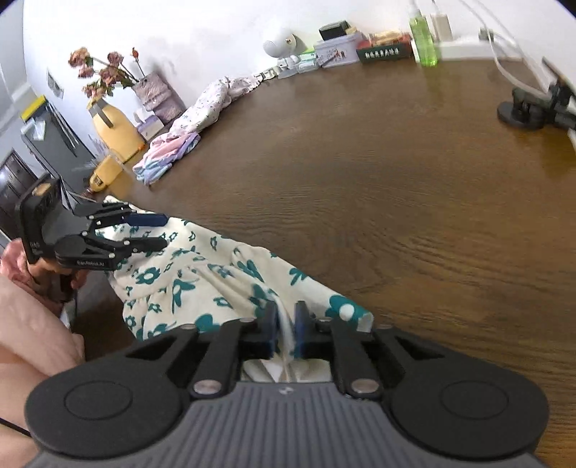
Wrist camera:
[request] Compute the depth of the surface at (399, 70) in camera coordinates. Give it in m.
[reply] 0.374
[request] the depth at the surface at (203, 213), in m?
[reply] 0.338
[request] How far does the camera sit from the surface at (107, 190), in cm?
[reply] 80.8
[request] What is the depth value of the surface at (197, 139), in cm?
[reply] 54.1
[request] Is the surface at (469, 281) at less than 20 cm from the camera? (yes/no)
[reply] Yes.
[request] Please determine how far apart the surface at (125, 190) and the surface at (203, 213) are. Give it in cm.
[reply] 48.7
